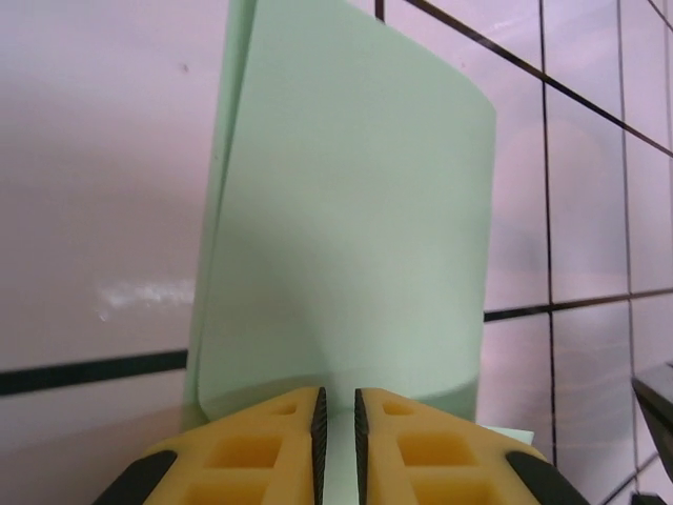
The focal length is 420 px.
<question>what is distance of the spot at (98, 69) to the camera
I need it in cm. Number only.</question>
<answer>7.3</answer>
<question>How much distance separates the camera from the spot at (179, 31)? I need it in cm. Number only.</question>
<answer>8.2</answer>
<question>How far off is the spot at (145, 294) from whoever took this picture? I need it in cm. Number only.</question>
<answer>7.6</answer>
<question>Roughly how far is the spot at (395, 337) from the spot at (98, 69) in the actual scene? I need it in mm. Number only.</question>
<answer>92</answer>
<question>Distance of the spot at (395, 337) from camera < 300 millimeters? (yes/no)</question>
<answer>yes</answer>
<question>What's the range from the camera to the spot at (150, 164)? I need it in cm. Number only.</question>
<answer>7.8</answer>
